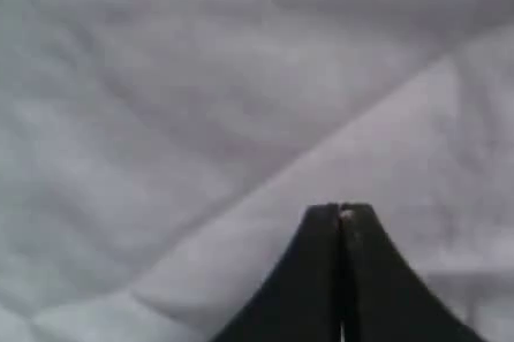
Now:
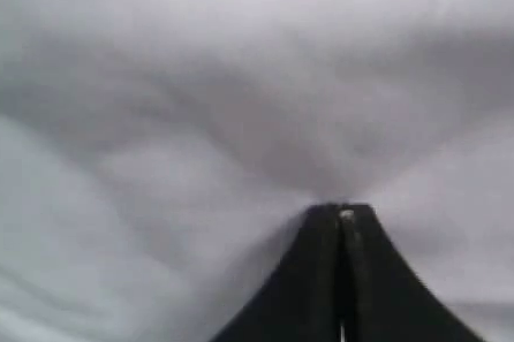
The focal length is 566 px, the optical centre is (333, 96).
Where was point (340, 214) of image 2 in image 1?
on the gripper
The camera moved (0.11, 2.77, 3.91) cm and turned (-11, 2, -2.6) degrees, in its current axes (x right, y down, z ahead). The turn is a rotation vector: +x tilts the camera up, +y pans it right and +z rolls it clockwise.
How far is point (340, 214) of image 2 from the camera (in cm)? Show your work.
Match in image 1: it moves with the camera, so can't triangulate
Depth by eye: about 11.0 cm
